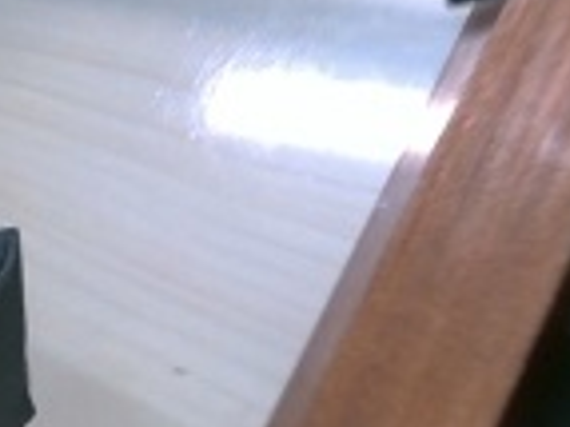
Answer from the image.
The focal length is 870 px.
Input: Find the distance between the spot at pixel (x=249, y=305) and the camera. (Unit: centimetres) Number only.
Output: 17.5
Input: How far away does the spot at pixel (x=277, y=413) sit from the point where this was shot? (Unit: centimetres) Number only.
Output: 15.8
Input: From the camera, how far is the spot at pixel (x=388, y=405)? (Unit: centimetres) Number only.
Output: 8.0
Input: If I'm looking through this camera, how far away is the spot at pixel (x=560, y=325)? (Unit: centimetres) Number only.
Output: 8.1
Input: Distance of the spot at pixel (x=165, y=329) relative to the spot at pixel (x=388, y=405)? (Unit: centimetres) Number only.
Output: 10.4
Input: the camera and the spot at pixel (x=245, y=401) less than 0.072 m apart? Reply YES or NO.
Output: NO
